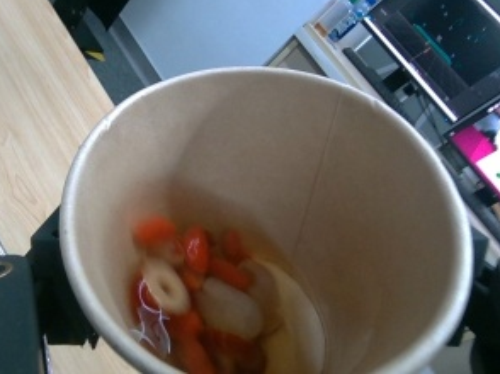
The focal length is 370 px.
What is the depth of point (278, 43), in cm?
144.1
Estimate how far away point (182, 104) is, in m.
0.096
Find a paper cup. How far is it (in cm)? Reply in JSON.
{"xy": [261, 150], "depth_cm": 11.5}
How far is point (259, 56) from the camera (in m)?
1.494
